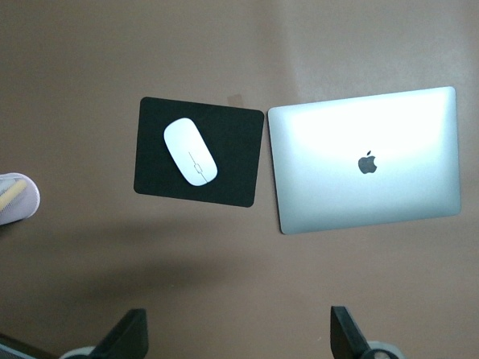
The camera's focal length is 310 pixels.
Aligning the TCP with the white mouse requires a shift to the left.
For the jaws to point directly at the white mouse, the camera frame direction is up.
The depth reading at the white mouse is 497mm.
